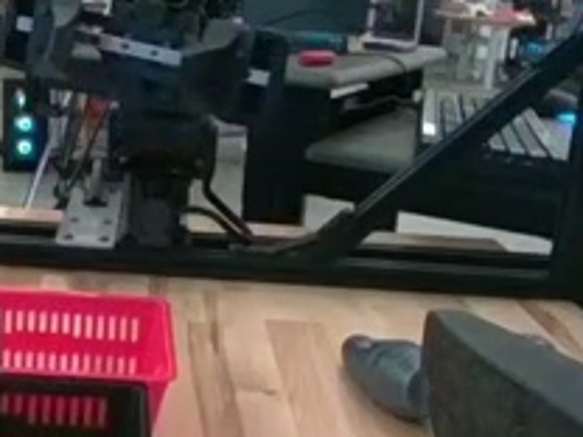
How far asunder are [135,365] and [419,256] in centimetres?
47.6

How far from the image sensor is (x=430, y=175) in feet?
3.025

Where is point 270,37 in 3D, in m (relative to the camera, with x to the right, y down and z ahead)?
(-0.016, -0.120, 0.604)

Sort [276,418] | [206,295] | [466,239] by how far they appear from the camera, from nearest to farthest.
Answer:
[276,418] < [206,295] < [466,239]

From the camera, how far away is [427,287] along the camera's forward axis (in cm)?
92.7

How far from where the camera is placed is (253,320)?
0.783m

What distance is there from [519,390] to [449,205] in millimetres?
957

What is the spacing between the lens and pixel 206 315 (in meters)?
0.782

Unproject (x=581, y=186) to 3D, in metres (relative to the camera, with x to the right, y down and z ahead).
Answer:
(0.269, -0.032, 0.923)

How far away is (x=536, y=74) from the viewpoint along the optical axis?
0.904m

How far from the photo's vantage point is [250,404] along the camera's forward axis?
632 millimetres

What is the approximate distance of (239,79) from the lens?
616 millimetres

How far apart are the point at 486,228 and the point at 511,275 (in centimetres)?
11.8

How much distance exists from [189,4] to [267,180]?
593 millimetres

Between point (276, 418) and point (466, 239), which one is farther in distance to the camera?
point (466, 239)

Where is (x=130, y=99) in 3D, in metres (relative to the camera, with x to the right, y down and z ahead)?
(-0.110, -0.081, 0.606)

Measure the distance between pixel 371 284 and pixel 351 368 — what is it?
0.724 feet

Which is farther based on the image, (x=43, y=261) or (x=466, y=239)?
(x=466, y=239)

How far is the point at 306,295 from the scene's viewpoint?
2.835 feet

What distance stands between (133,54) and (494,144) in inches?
20.61

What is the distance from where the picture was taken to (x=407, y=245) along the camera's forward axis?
38.66 inches

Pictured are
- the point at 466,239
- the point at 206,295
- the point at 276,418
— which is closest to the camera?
the point at 276,418
